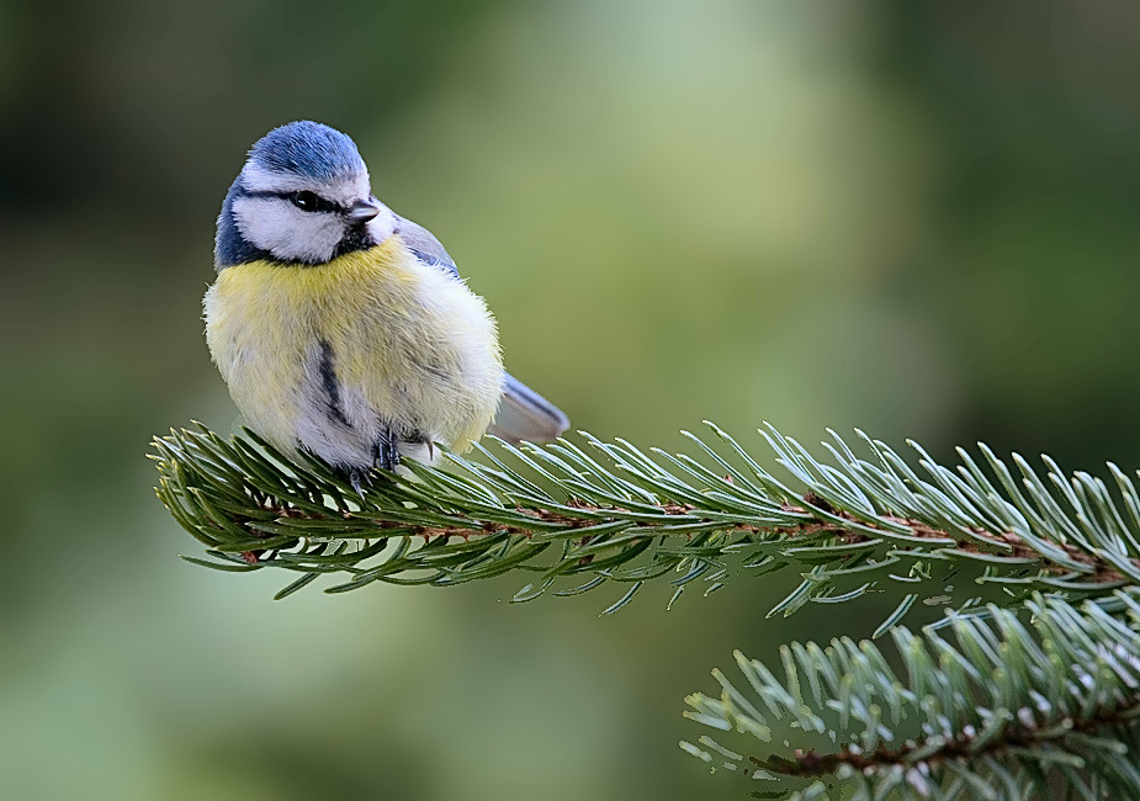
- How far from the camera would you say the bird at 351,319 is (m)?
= 0.302
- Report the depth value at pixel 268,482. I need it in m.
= 0.277
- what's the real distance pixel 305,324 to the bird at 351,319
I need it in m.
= 0.009
